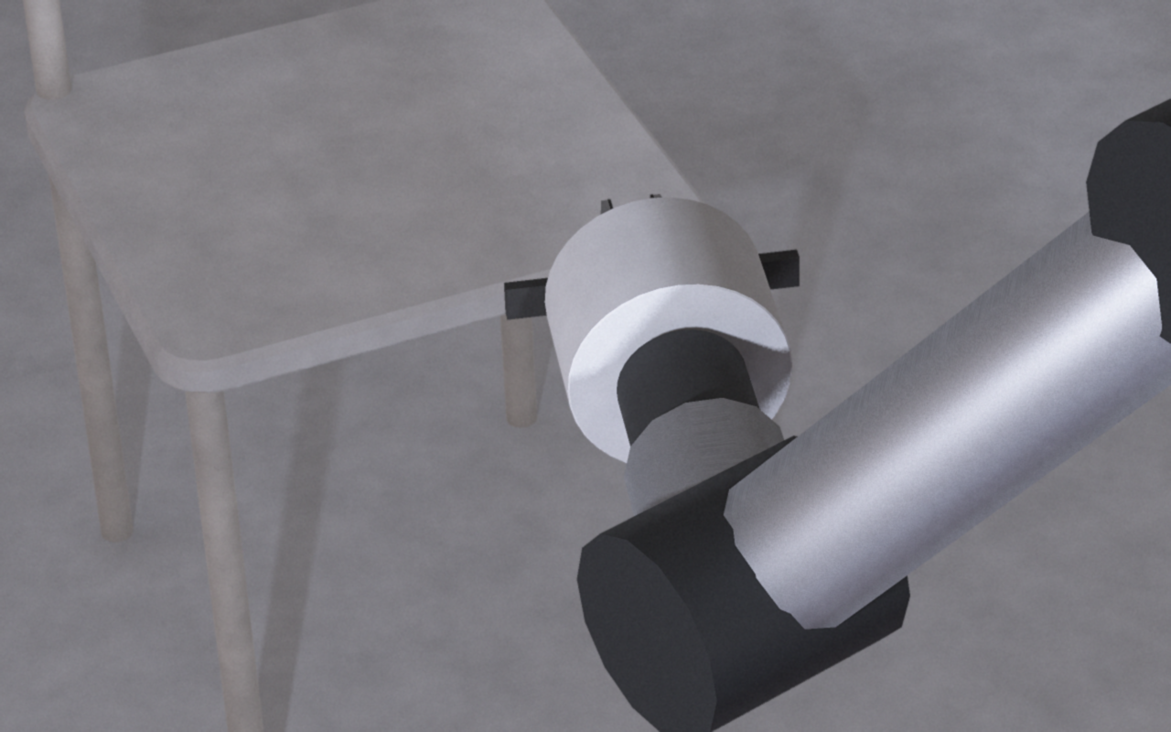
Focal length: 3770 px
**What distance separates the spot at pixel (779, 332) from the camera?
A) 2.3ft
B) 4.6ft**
B) 4.6ft

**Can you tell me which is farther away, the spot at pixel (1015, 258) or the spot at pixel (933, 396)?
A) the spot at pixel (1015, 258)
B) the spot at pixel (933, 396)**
A) the spot at pixel (1015, 258)

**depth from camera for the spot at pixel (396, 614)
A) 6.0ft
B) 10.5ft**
B) 10.5ft

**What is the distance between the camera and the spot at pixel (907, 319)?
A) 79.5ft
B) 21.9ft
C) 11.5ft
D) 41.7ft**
C) 11.5ft

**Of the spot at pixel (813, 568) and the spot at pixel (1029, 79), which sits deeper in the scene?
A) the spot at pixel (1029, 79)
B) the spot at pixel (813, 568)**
A) the spot at pixel (1029, 79)

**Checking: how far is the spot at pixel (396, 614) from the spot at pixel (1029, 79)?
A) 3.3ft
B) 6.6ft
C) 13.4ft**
A) 3.3ft

